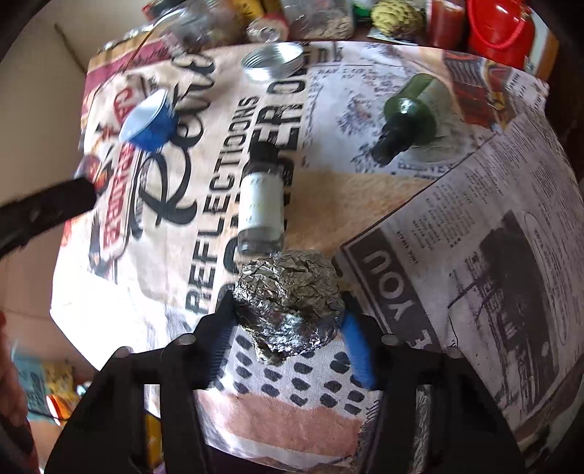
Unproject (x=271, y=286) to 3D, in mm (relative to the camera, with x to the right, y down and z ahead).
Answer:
(-6, 20, 101)

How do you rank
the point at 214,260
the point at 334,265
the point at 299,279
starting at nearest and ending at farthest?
the point at 299,279
the point at 334,265
the point at 214,260

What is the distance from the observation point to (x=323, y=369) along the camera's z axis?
0.371 ft

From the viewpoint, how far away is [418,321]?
0.11 m

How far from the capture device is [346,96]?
0.17 m

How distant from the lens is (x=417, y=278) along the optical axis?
0.11 metres

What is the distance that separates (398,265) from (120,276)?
0.764 ft

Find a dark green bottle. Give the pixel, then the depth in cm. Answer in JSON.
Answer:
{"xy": [409, 113], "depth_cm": 10.7}

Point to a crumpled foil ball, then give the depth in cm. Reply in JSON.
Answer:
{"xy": [288, 292], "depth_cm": 9.8}

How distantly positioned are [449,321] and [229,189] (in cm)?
17.6

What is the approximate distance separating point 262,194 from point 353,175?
0.06m

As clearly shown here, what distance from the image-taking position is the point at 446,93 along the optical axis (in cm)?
10.3

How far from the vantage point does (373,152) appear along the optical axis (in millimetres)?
118

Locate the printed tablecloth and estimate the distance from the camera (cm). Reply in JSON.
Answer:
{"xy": [475, 226], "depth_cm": 11.0}

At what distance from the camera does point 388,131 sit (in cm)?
11.5

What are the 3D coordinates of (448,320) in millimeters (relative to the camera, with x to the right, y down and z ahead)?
(96, 47, 101)

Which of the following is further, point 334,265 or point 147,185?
point 147,185

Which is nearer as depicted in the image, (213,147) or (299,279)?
(299,279)

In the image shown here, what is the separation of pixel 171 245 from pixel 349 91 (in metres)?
0.21

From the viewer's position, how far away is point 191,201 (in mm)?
171

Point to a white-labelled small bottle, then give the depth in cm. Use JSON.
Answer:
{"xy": [261, 204], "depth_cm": 12.3}
